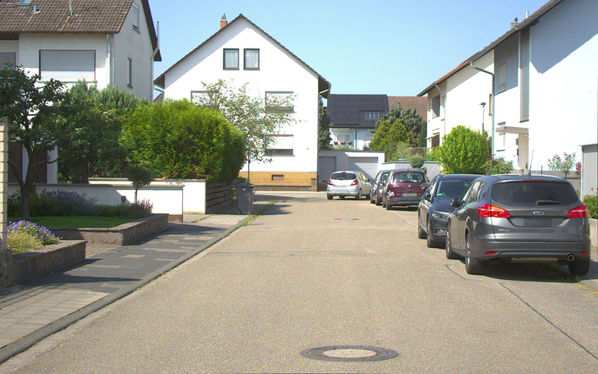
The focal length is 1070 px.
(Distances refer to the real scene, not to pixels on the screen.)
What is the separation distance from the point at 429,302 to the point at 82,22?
36715 millimetres

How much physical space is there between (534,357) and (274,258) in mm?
9970

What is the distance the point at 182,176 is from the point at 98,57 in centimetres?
1335

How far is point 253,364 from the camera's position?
27.7ft

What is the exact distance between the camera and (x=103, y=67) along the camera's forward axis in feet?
152

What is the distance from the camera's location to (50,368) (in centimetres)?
839

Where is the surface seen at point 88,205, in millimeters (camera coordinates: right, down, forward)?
(-4967, 537, 25379)

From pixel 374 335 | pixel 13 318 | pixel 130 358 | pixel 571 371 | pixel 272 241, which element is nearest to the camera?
pixel 571 371

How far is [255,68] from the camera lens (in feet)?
230

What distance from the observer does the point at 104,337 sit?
10.0m

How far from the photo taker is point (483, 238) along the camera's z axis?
15.1 m

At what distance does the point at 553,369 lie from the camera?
8.39 meters

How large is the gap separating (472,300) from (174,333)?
417 cm

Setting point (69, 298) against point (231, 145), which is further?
point (231, 145)

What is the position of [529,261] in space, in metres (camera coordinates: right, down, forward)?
(3.32, 1.12, 15.25)

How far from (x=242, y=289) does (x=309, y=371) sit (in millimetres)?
5704

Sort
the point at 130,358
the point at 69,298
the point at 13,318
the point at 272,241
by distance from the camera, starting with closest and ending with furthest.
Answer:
the point at 130,358, the point at 13,318, the point at 69,298, the point at 272,241

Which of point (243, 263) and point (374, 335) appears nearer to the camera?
point (374, 335)

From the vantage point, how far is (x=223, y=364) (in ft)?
28.1

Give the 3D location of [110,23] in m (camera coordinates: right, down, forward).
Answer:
(-8.07, -6.86, 46.20)

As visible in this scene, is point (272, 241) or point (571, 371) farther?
point (272, 241)

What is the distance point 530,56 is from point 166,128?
1737 centimetres

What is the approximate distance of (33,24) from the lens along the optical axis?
1823 inches
